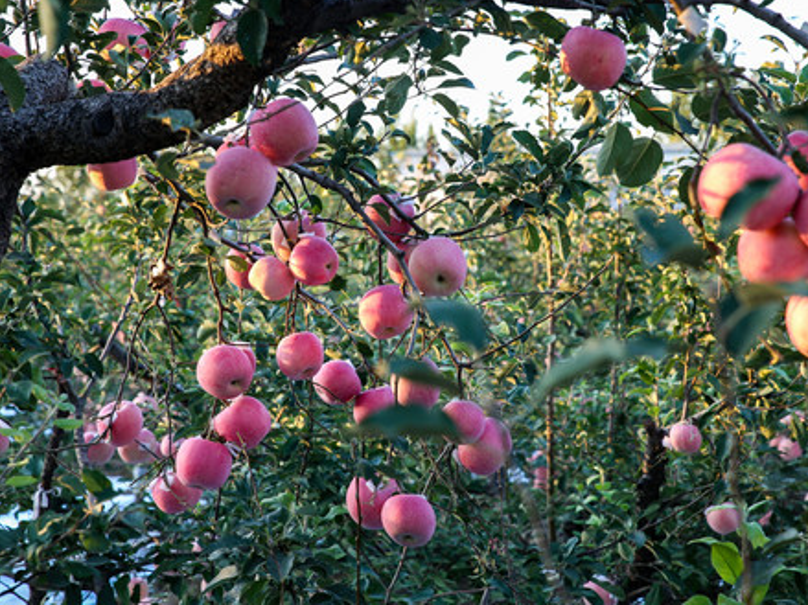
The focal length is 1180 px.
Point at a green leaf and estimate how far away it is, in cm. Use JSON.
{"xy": [459, 320], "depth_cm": 90.1}
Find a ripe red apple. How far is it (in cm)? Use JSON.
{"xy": [738, 177], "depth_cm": 102.0}
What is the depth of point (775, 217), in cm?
101.5
